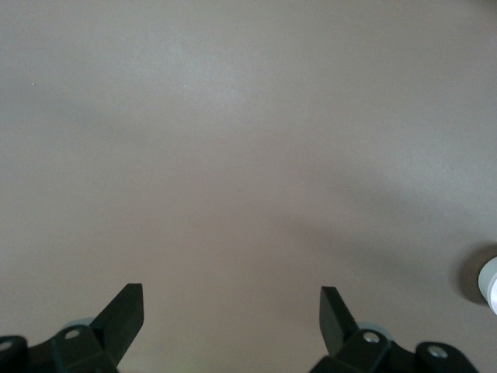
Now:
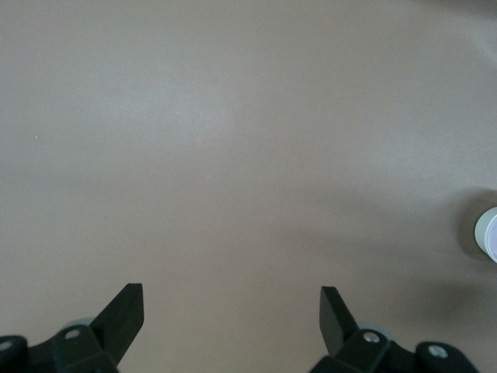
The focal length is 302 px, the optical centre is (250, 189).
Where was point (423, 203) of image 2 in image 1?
[429, 233]
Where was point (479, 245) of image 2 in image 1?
[480, 290]
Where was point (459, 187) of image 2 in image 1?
[472, 224]
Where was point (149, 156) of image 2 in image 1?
[147, 127]
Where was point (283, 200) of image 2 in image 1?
[280, 201]
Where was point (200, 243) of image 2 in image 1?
[186, 228]
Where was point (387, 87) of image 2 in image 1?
[419, 100]
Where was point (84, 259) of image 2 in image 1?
[67, 220]
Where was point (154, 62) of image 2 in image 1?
[168, 25]
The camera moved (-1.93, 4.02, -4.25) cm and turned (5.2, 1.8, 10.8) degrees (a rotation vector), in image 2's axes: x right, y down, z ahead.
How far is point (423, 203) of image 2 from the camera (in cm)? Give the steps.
Same point in image 1: (429, 233)
Lens distortion: small
Corrected for the turn = (429, 233) rotated by (-5.2, -1.8, -10.8) degrees = (426, 227)
Shift in y = 227 - 203 = 24 px
Pixels from centre = 227 - 189 = 38 px
Depth = (focal length × move down - pixels from centre × move ahead) / shift = (302 × 4.02 - 38 × (-4.25)) / 24 = (1214.04 - (-161.5)) / 24 = 1375.54 / 24 = 57.3 cm
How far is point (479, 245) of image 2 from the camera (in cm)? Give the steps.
Same point in image 1: (480, 290)
Lens distortion: small
Corrected for the turn = (480, 290) rotated by (-5.2, -1.8, -10.8) degrees = (489, 273)
Shift in y = 273 - 245 = 28 px
Pixels from centre = 273 - 189 = 84 px
Depth = (focal length × move down - pixels from centre × move ahead) / shift = (302 × 4.02 - 84 × (-4.25)) / 28 = (1214.04 - (-357)) / 28 = 1571.04 / 28 = 56.1 cm
